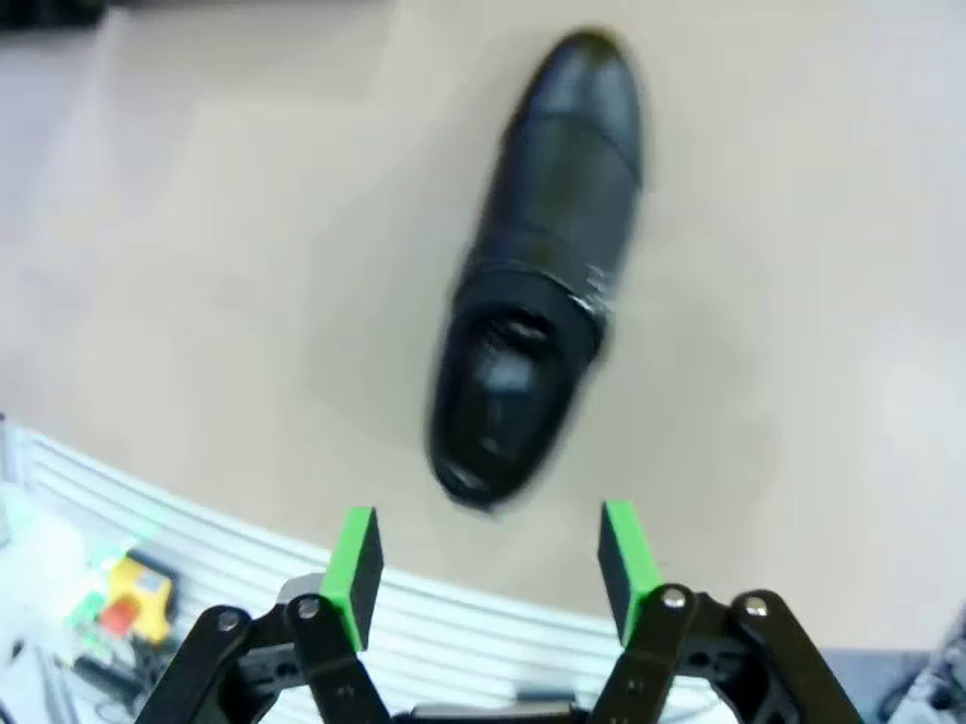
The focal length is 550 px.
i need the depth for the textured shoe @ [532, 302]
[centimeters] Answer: approximately 22.6 cm
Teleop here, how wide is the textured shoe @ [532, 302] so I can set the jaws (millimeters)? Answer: approximately 69 mm
